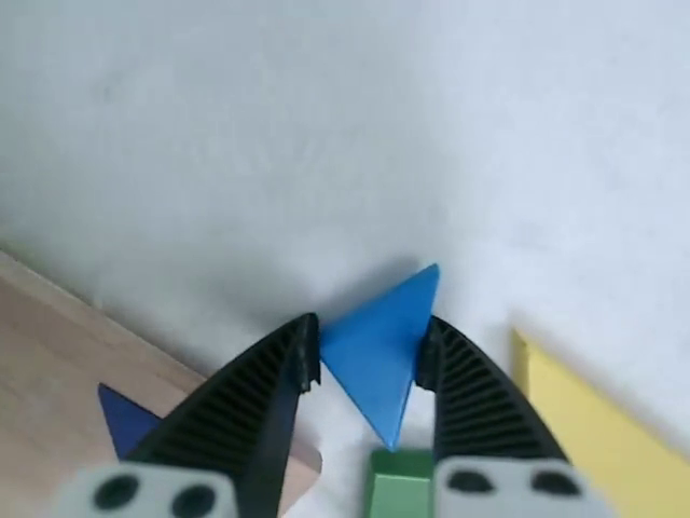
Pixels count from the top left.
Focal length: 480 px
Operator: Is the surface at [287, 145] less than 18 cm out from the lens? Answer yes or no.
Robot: yes
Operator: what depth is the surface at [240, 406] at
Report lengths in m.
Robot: 0.092 m
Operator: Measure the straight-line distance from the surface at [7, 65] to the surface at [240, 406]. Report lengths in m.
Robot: 0.078 m
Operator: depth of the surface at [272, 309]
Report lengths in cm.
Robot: 11.0 cm
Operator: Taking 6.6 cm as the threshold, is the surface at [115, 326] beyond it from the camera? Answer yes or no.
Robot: yes
